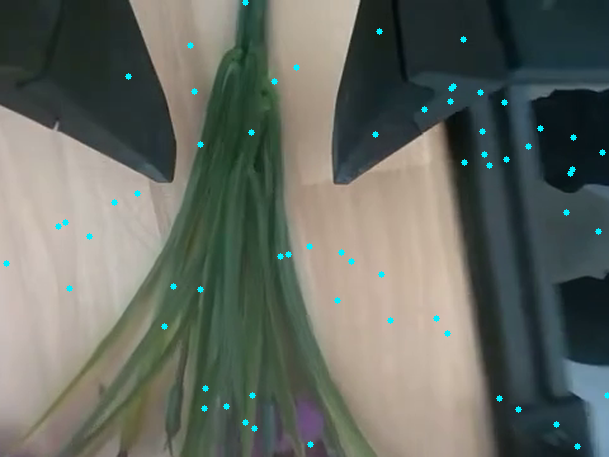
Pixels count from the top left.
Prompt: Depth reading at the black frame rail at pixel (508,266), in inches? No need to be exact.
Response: 5 inches

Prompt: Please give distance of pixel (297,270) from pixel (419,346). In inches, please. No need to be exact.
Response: 2 inches

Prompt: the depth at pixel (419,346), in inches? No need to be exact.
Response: 5 inches

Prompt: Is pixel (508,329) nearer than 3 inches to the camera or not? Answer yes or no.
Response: no

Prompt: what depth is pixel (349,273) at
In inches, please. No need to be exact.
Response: 5 inches

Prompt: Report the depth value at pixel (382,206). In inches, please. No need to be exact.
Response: 5 inches

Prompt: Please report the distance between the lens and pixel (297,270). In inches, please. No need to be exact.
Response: 5 inches

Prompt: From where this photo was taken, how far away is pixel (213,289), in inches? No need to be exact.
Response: 5 inches

